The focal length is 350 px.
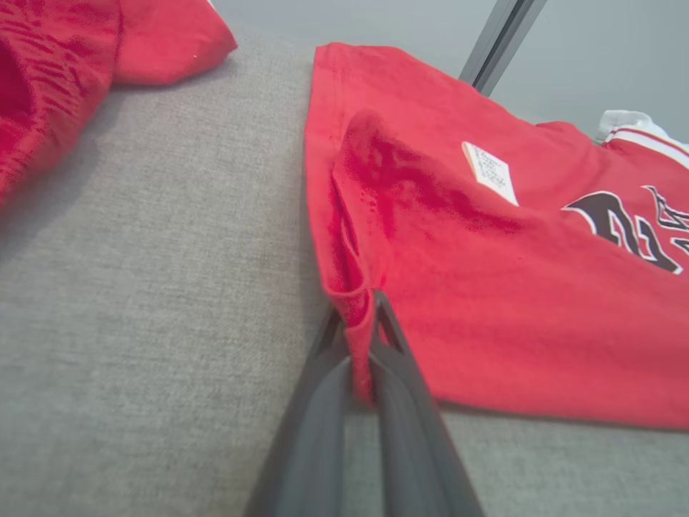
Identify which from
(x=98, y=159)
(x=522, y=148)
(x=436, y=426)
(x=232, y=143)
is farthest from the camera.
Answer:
(x=522, y=148)

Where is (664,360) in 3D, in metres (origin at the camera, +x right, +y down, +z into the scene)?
(0.118, 0.038, 0.122)

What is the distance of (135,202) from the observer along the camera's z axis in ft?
0.397

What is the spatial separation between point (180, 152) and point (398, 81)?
0.128 meters

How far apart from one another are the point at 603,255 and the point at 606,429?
69 mm

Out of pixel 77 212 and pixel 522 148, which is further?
pixel 522 148

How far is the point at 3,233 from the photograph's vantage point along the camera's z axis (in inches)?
4.04

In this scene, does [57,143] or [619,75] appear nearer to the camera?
[57,143]

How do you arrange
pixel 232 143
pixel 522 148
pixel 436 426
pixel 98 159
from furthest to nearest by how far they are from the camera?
pixel 522 148 > pixel 232 143 > pixel 98 159 > pixel 436 426

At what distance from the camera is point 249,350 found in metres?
0.101

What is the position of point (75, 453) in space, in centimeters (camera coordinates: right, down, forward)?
(-5.9, 4.3, 7.9)

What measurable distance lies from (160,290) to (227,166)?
6.0cm

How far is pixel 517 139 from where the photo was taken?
0.661 ft

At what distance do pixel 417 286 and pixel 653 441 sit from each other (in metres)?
0.102

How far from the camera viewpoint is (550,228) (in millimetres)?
138

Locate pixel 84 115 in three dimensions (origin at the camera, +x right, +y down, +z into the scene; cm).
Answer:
(-8.9, -4.9, 12.3)

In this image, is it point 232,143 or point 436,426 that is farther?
point 232,143

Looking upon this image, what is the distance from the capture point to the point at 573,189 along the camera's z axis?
0.189 metres

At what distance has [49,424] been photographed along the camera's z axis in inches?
3.18

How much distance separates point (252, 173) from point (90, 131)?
0.061 metres

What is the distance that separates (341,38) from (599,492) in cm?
56.3

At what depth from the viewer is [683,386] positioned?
12.3cm

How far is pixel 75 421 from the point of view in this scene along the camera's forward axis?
0.083 m
